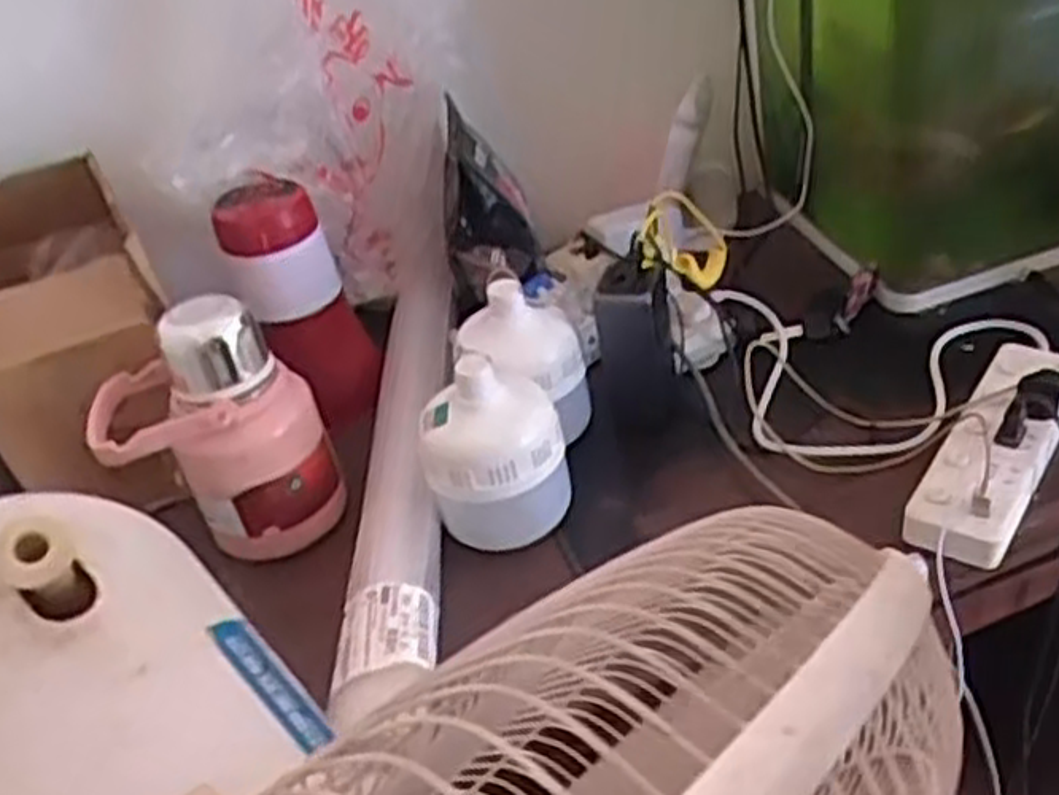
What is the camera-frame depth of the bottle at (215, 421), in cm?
79.2
